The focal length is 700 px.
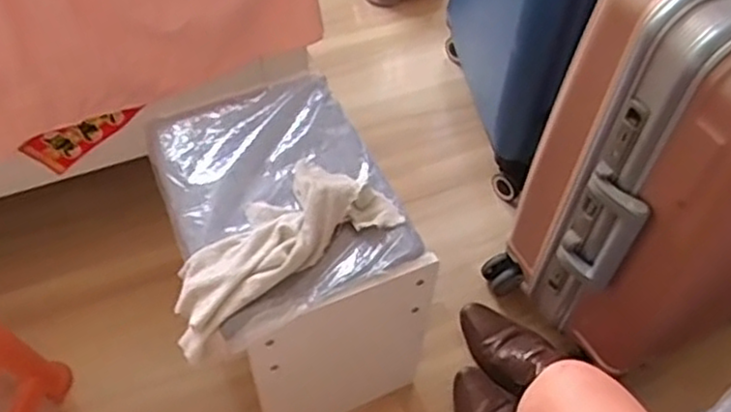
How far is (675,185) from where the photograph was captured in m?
0.70

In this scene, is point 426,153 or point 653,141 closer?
point 653,141

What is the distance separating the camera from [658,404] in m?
0.97

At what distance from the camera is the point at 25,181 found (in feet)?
3.52

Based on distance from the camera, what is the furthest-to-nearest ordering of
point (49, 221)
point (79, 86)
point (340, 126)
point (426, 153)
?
point (426, 153)
point (49, 221)
point (79, 86)
point (340, 126)

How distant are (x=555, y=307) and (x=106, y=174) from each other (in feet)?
2.36

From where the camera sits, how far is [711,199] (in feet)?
2.27

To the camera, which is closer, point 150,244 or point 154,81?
point 154,81

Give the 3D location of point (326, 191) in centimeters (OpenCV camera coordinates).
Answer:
(-4.2, -1.6, 75.8)

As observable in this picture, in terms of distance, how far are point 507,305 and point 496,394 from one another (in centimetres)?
18.3

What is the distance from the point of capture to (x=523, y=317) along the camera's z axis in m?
1.11

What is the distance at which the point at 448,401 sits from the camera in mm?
1032

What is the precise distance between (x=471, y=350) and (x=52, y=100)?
2.342 ft

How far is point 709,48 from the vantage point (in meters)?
0.62

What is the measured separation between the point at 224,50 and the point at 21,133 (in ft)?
1.03

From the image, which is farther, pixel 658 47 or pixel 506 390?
pixel 506 390

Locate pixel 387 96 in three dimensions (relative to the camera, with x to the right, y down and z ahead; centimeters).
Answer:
(5.3, -26.6, 170.0)

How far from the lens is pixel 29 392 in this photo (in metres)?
0.94

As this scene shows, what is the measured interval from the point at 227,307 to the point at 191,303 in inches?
1.84

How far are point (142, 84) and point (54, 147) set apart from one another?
0.17 metres

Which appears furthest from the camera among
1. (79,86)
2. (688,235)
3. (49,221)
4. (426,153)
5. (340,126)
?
(426,153)

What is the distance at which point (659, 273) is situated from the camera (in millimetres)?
818

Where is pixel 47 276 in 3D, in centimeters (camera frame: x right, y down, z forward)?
(-50.7, 11.2, 112.1)
